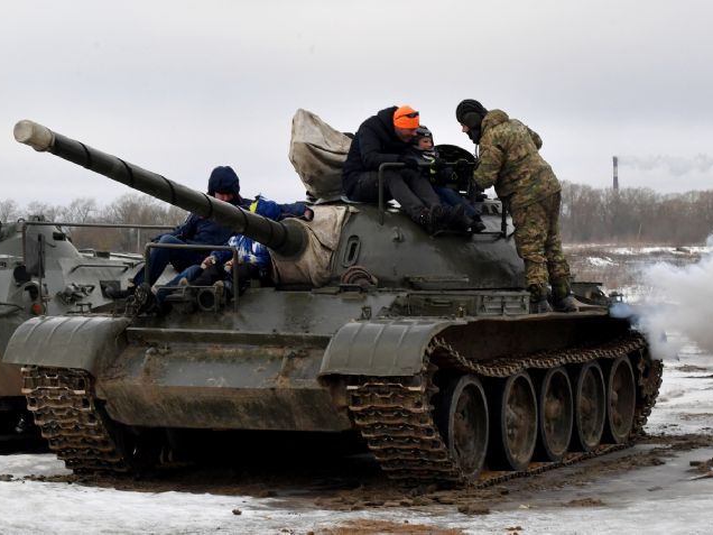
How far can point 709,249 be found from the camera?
15636 millimetres

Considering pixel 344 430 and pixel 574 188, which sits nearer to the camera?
pixel 344 430

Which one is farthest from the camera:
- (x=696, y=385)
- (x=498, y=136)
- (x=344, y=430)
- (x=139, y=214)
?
(x=139, y=214)

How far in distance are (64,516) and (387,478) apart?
3.50 m

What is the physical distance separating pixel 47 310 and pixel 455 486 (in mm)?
6996

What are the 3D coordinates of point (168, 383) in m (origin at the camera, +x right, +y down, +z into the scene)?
(-1.53, 0.94, 12.53)

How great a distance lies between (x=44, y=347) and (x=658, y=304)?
21.3 feet

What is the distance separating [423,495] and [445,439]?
21.7 inches

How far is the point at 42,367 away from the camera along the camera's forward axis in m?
13.1

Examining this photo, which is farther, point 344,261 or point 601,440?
point 601,440

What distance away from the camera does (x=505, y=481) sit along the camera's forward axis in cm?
1314

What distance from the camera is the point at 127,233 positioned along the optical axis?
34.1 meters

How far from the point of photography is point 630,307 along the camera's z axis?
53.2ft

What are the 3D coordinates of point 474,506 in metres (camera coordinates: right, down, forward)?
(0.87, 1.75, 11.28)

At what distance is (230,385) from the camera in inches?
483

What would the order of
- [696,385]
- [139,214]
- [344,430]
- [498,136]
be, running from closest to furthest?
[344,430], [498,136], [696,385], [139,214]

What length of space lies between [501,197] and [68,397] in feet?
15.0

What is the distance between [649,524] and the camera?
1023 cm

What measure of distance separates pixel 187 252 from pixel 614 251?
49.2ft

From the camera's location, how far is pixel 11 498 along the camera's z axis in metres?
11.3

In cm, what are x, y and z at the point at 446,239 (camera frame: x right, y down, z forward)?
(83, -26, 1415)

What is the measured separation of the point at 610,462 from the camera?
14877 mm

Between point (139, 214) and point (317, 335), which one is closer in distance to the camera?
point (317, 335)
